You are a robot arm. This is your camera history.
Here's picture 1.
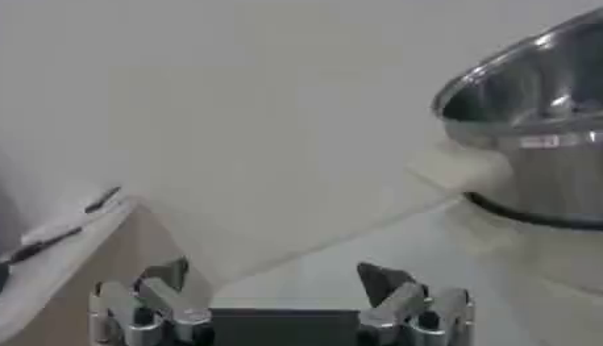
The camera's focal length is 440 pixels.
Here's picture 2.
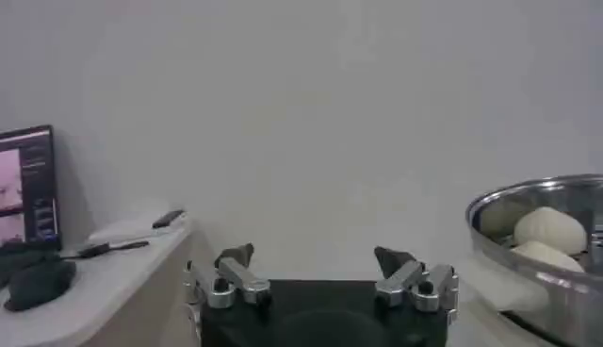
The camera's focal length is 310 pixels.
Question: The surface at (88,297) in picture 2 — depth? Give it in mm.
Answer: around 396mm

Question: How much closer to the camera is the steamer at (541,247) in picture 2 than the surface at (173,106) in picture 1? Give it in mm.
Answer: 348mm

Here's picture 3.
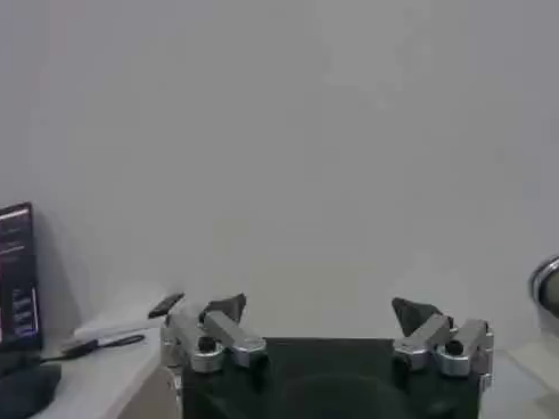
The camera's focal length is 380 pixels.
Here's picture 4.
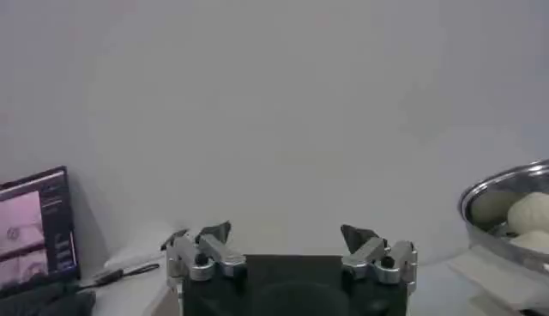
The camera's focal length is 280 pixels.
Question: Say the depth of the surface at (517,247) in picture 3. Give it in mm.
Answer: around 583mm

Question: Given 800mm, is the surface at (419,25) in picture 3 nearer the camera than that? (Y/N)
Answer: Y

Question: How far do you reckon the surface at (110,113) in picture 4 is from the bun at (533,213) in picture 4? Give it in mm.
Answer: around 764mm

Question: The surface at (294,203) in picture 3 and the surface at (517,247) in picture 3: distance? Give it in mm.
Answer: around 370mm

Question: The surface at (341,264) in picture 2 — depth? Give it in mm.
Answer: around 669mm

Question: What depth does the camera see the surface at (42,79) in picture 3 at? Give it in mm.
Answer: around 658mm

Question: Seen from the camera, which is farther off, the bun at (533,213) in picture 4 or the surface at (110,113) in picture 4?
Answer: the surface at (110,113) in picture 4

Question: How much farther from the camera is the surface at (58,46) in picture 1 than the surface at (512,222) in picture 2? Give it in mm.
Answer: 207mm

